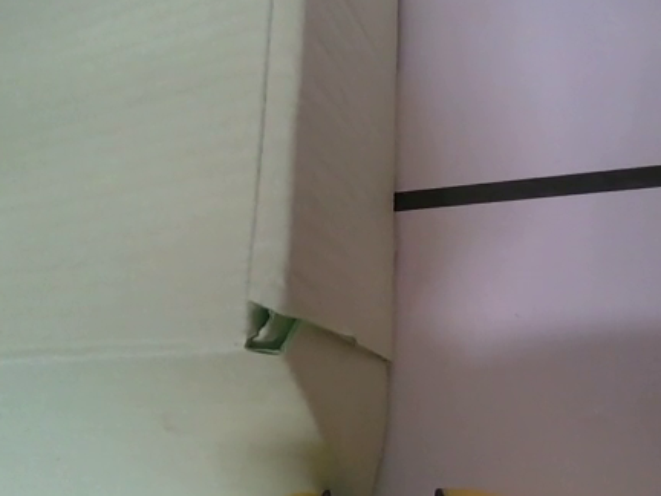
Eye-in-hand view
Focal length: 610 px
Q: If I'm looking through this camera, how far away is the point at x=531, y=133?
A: 11.1 centimetres
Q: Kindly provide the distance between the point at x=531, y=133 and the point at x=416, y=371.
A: 4.8 centimetres
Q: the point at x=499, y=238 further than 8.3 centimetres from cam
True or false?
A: True
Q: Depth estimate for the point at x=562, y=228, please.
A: 10.2 centimetres
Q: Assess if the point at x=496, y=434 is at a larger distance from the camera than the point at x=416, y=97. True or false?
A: False
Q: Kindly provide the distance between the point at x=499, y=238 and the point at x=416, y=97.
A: 3.6 centimetres
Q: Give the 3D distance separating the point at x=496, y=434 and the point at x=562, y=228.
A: 3.7 centimetres
